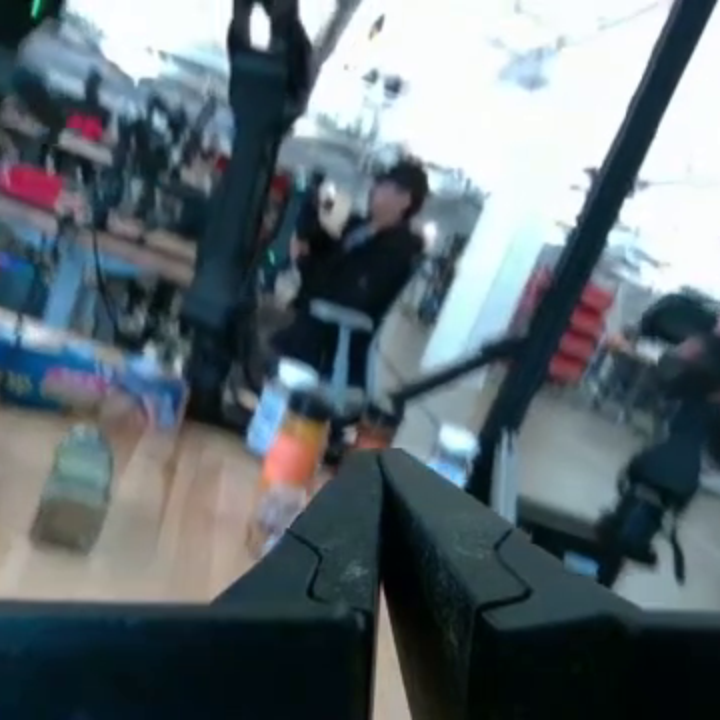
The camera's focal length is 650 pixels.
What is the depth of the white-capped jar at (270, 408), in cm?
75.2
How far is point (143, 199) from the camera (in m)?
2.55
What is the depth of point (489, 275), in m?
3.98
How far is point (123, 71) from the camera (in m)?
3.38
